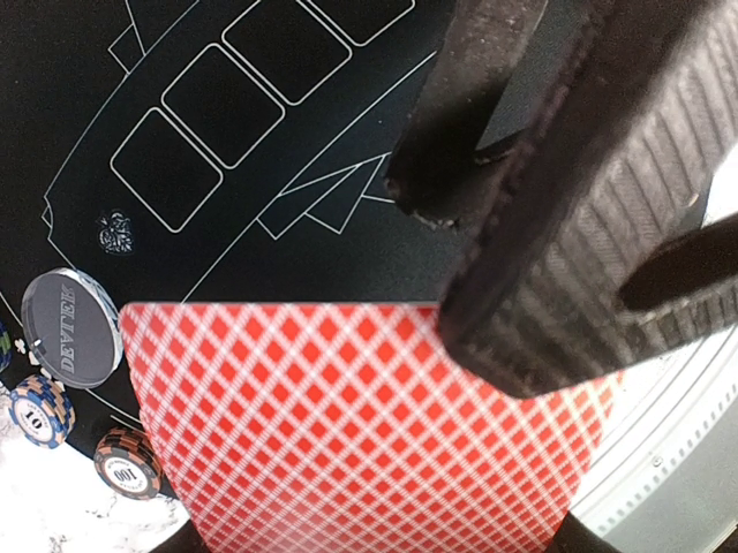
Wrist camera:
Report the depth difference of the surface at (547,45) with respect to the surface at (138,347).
93 millimetres
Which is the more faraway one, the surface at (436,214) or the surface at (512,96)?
the surface at (512,96)
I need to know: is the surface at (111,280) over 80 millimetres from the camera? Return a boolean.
true
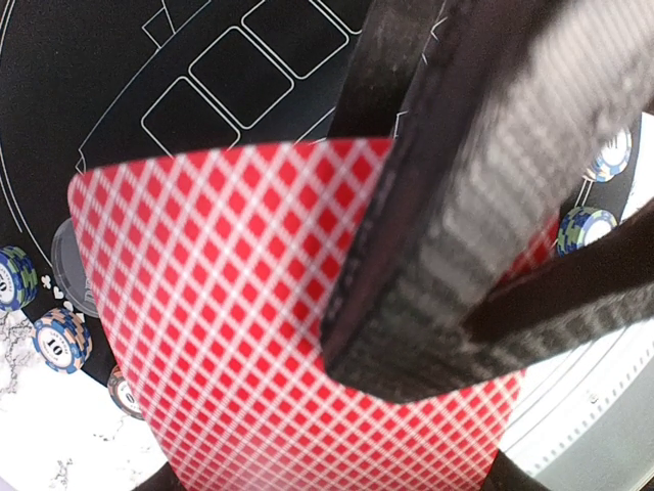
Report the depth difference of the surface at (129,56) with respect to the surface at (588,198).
-43 millimetres
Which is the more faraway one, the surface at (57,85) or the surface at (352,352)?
the surface at (57,85)
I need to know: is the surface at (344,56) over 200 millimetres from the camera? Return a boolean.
false
